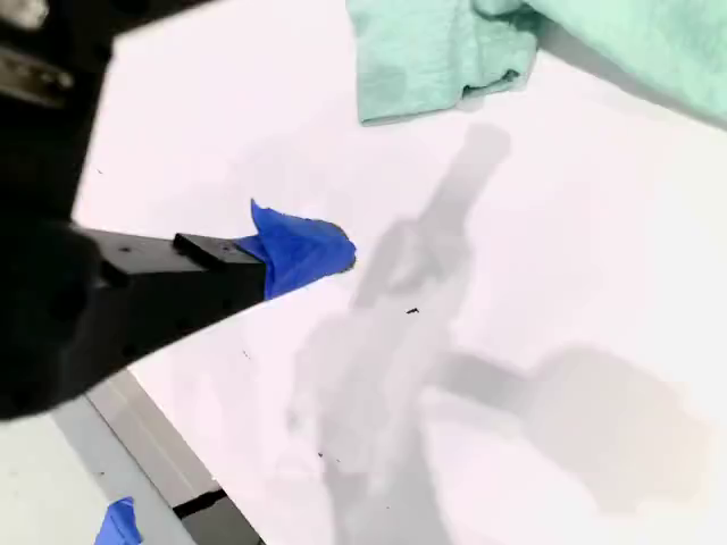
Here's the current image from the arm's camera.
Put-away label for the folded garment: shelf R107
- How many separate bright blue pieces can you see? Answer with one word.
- Two
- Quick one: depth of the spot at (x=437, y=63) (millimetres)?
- Approximately 143mm.
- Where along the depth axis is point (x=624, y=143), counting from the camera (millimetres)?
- Approximately 117mm.
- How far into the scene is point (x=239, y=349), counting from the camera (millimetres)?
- Approximately 208mm.
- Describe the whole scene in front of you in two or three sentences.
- A black gripper with a blue-covered tip reaches in from the left over a white surface. A mint-green piece of fabric lies along the top right, and soft grey shadows fall across the middle. Another bit of blue shows in the bottom left corner, and a few small dark specks are scattered on the surface.
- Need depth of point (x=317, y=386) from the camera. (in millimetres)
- Approximately 181mm.
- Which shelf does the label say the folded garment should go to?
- Shelf R107
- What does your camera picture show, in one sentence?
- It shows a black gripper with a blue-covered tip above a mostly bare white surface, with mint-green fabric at the top right.
